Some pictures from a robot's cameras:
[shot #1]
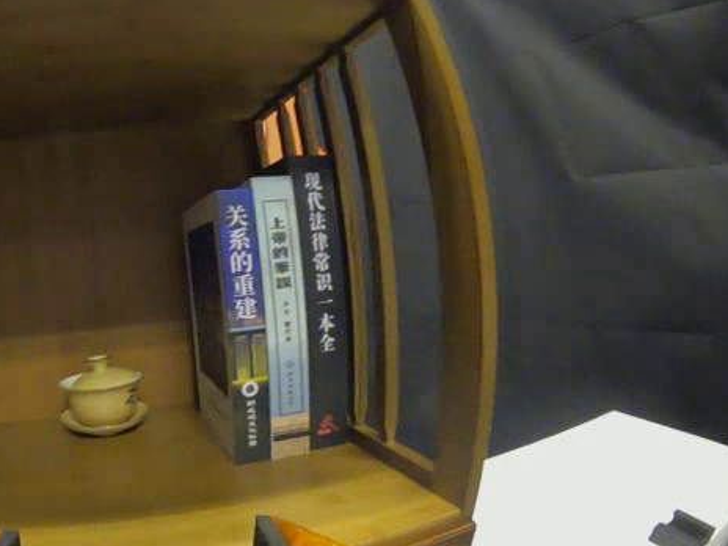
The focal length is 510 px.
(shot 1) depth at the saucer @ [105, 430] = 16.2 in
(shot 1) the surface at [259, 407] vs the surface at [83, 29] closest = the surface at [83, 29]
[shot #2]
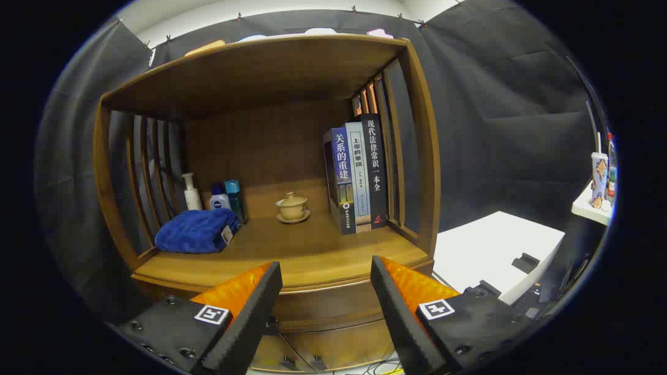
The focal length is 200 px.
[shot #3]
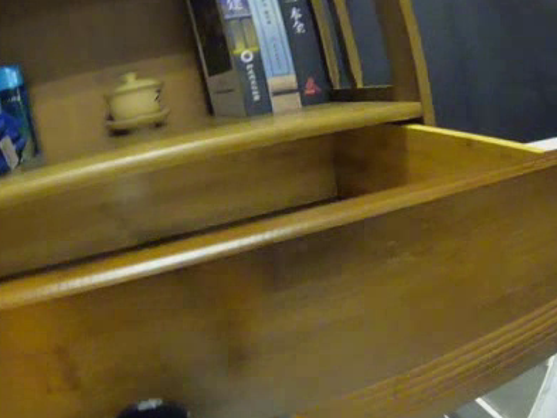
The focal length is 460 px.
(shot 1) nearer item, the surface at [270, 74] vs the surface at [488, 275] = the surface at [488, 275]
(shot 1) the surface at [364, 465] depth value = 14.8 in
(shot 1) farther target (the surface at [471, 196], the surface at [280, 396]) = the surface at [280, 396]
